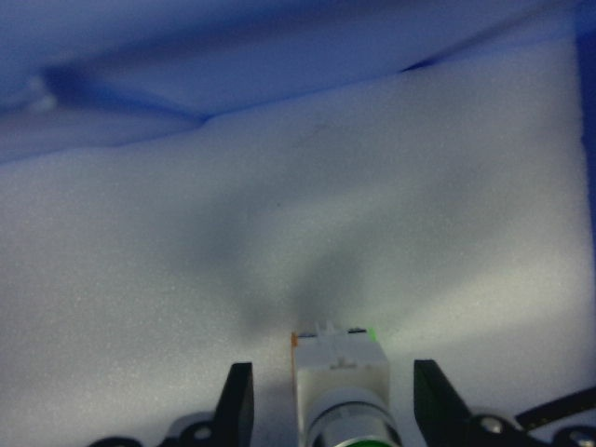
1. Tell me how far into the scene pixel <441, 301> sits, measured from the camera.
20.0cm
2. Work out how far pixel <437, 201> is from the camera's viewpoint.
19.2cm
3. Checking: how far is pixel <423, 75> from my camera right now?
18.2cm
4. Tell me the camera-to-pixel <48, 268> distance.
18.6cm
